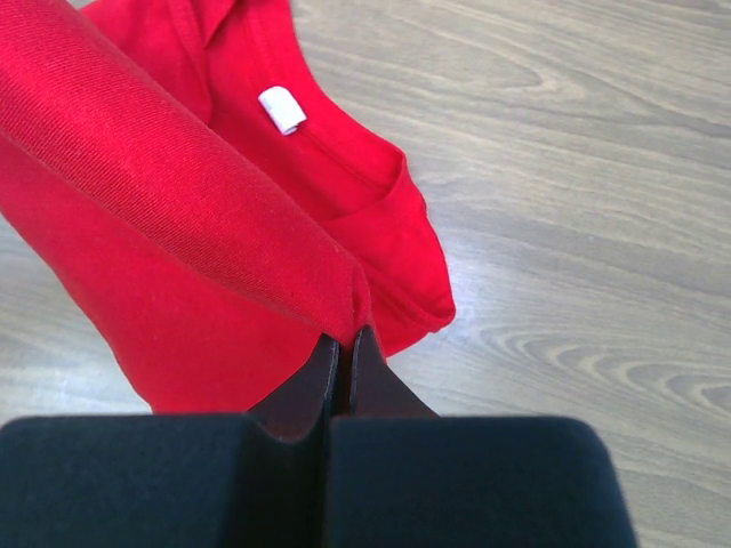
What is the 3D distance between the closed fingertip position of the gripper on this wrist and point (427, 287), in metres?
0.125

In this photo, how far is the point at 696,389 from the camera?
0.276 m

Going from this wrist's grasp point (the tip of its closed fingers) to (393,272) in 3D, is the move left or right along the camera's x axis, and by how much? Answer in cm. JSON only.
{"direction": "right", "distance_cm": 2.1}

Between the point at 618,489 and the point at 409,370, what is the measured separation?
24.1 cm

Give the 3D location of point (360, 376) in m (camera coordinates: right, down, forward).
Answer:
(-0.002, 0.022, 0.100)

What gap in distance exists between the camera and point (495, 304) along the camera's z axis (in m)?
0.271

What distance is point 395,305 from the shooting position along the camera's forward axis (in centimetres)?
25.8

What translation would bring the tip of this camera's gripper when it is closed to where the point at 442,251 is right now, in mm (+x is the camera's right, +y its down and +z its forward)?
(51, -34, 121)

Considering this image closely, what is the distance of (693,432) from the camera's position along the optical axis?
0.275 m

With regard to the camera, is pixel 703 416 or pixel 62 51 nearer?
pixel 62 51

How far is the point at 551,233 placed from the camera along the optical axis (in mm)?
274

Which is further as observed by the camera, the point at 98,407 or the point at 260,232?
the point at 98,407

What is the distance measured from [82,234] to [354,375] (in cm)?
16.0

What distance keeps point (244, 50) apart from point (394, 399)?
0.255 m

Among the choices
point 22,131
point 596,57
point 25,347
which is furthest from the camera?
point 596,57

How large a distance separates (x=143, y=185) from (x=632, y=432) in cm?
29.7

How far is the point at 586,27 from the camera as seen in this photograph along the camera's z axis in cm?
27.9

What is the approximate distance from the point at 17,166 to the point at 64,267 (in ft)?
0.155

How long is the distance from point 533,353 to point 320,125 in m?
0.189

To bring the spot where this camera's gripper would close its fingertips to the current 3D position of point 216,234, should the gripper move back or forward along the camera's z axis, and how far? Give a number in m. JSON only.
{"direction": "back", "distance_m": 0.033}

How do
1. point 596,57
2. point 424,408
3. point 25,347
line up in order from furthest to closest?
point 596,57, point 25,347, point 424,408

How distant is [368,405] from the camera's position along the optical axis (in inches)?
3.25

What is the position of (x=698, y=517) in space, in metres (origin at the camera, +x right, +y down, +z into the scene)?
(0.204, 0.149, 0.274)

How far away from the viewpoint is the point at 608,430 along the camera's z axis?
0.273 meters

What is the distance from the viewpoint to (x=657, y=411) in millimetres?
275

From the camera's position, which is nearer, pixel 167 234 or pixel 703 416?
pixel 167 234

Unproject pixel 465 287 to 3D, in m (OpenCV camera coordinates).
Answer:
(0.058, 0.006, 0.271)
